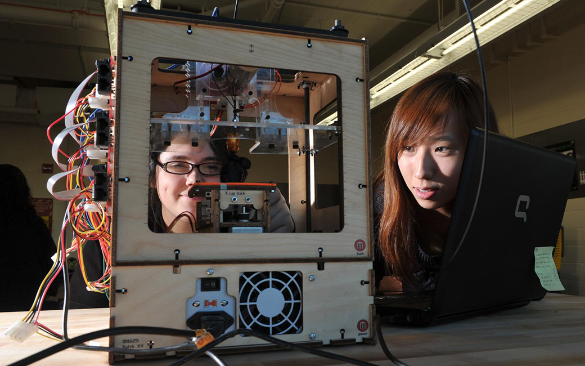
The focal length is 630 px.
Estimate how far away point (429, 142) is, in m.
1.152
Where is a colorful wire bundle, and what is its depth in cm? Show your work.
Location: (76, 219)
Opposite edges: (62, 339), (93, 89)
Apparent size = √((93 − 62)² + (339 − 89)²) = 252 px
Physical size ≈ 35.6 cm
Distance from the camera = focal length × physical size ÷ apparent size = 630 × 35.6 ÷ 252 = 89.0 cm
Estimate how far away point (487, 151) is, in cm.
80.9
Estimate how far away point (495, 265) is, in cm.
90.2
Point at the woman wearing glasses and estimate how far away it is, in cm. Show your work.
Location: (177, 201)
Opposite edges: (72, 276), (246, 159)
Apparent size = √((246 − 72)² + (276 − 159)²) = 210 px
Physical size ≈ 40.2 cm
Distance from the camera = focal length × physical size ÷ apparent size = 630 × 40.2 ÷ 210 = 120.6 cm
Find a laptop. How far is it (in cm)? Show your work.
Location: (493, 234)
Opposite edges: (435, 324), (547, 150)
Apparent size = √((547 − 435)² + (324 − 150)²) = 207 px
Physical size ≈ 29.1 cm
Distance from the camera = focal length × physical size ÷ apparent size = 630 × 29.1 ÷ 207 = 88.6 cm
